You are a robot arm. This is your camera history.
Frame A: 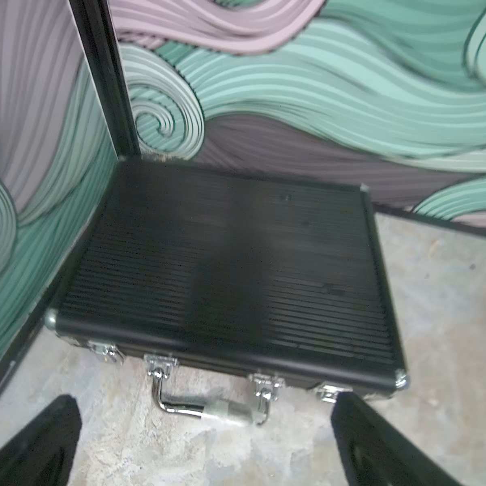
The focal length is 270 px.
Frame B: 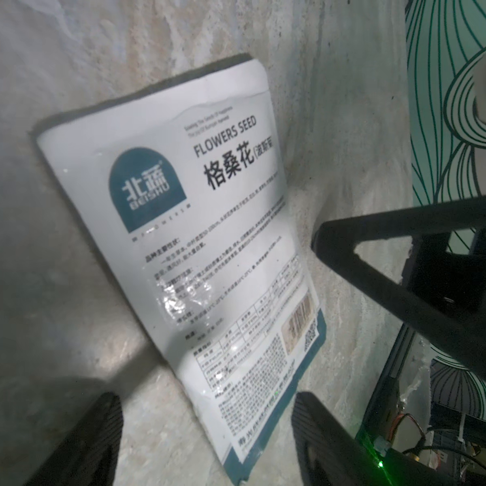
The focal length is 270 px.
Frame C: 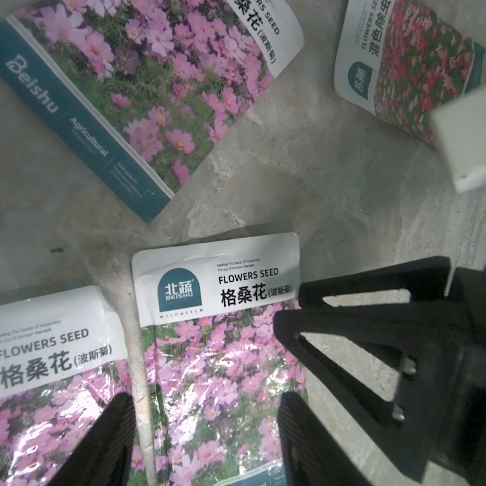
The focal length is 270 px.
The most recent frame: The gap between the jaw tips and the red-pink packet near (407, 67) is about 11 in.
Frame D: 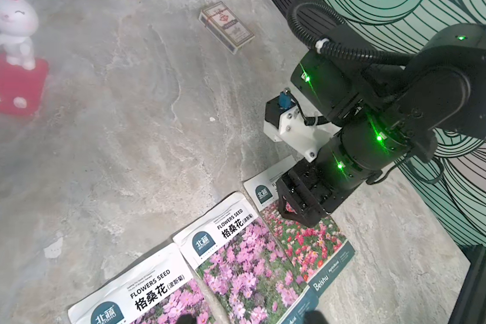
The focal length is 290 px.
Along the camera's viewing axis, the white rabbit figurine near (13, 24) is 11 in out.
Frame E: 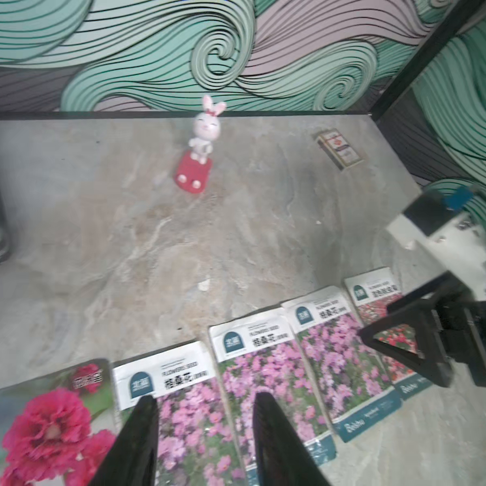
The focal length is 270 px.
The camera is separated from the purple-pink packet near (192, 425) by 12 in.
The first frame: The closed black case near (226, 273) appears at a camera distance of 10 in.
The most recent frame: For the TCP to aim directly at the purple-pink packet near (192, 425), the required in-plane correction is 1 in left and 8 in down.
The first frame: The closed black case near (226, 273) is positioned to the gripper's right.
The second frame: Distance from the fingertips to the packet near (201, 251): 2 in.
